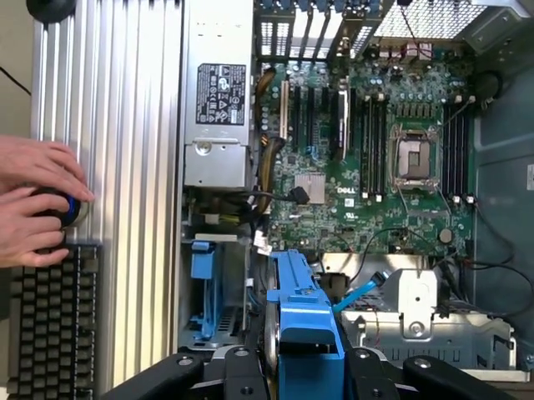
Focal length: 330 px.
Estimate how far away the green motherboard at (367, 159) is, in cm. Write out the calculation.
Actual size ≈ 27.4 cm
Endpoints: (367, 61), (367, 242)
Size in pixels = 242 - 61 = 181 px
Depth = focal length × actual size / size in pixels = 330 × 27.4 / 181 = 50.0 cm
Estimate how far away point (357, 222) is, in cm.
49.1
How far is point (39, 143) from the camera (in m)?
0.451
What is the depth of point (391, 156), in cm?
49.1
